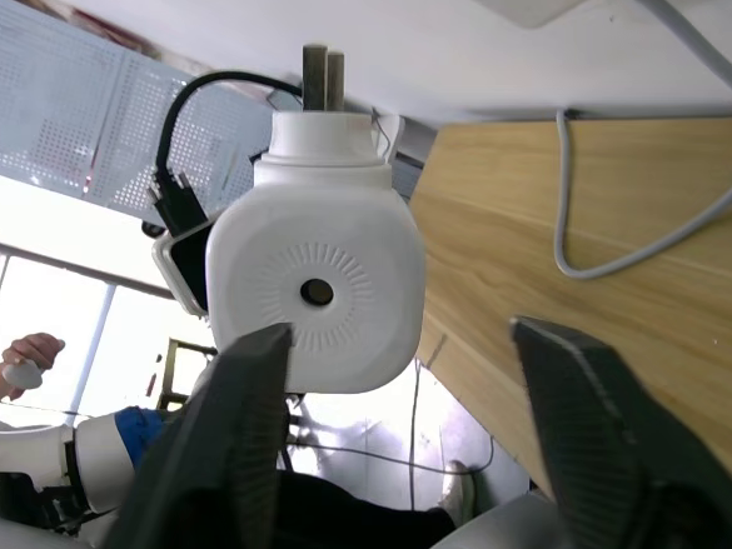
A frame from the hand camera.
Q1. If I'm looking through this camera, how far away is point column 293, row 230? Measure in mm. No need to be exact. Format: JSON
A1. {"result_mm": 117}

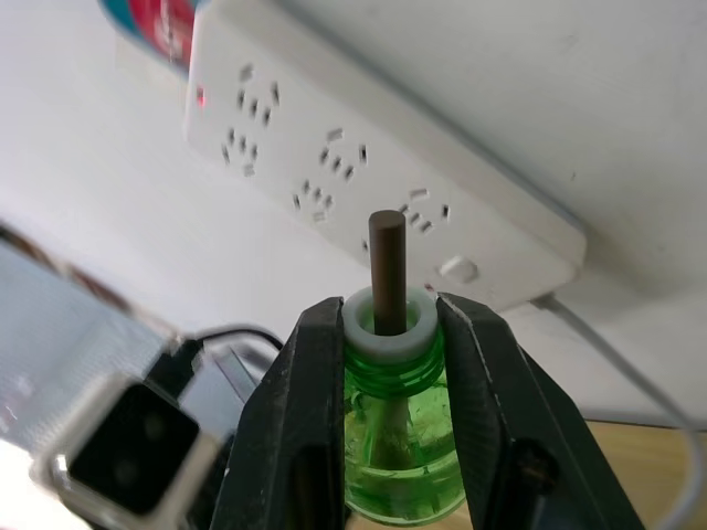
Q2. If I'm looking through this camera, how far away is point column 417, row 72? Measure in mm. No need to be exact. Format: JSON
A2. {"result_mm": 168}

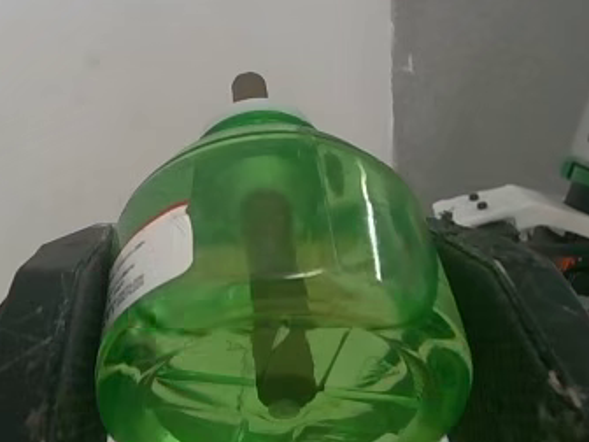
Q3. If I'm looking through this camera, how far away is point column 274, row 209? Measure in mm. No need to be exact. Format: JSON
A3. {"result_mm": 76}

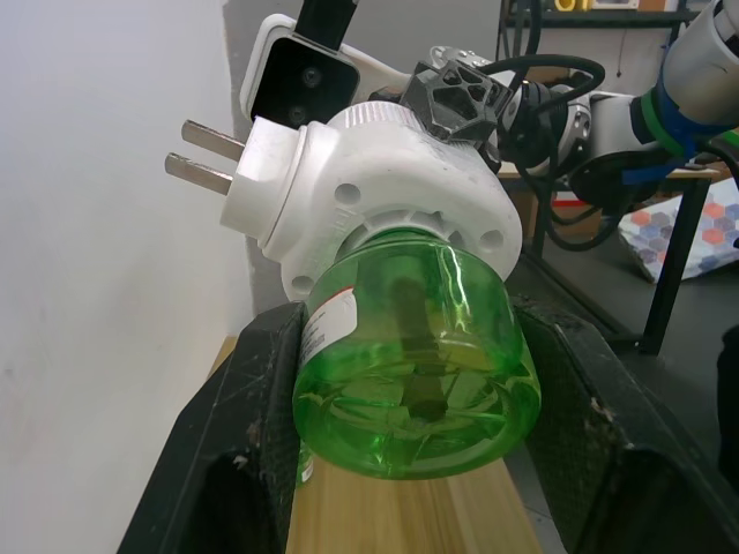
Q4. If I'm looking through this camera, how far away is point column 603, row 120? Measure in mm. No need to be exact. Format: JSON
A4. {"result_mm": 313}

